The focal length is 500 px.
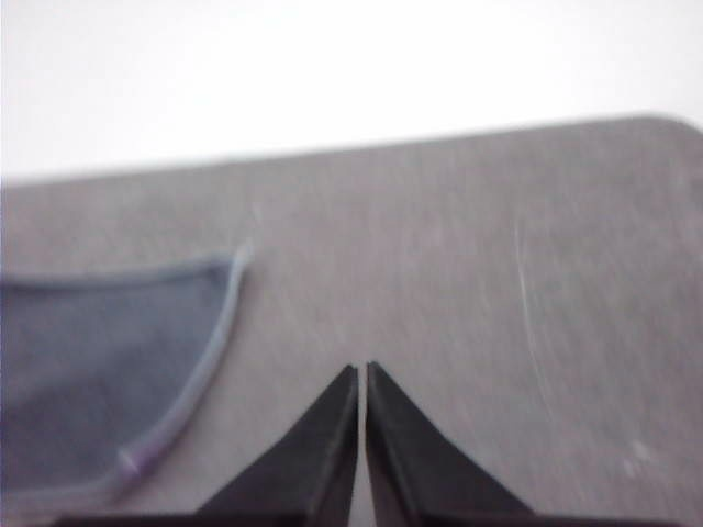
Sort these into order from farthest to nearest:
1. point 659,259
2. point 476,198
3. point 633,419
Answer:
point 476,198, point 659,259, point 633,419

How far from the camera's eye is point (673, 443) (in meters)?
0.262

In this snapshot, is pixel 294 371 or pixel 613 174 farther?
pixel 613 174

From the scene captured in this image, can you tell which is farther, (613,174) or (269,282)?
(613,174)

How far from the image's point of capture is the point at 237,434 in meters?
0.300

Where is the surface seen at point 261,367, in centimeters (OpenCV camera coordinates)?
(-6.9, 7.4, 34.7)

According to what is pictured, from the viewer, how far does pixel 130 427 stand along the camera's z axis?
312 mm

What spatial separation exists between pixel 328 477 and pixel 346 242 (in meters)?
0.412

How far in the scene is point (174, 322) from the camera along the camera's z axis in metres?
0.404

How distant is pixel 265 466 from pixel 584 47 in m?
0.713

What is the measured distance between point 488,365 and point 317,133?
0.484m

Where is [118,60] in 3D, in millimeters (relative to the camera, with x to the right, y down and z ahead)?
(-321, -266, 661)

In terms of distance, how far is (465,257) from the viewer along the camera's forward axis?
1.433ft

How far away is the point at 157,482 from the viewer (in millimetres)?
278

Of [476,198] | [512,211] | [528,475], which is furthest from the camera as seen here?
[476,198]

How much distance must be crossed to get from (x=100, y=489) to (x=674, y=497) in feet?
0.979

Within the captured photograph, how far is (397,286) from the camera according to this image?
1.351 feet

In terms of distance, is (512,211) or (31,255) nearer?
(512,211)

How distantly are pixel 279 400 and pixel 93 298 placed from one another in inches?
9.27

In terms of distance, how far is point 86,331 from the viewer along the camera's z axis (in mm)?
407

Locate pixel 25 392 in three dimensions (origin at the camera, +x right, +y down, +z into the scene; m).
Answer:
(-0.237, 0.092, 0.352)

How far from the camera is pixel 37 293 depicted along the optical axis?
18.36 inches

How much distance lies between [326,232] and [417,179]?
15.1 cm
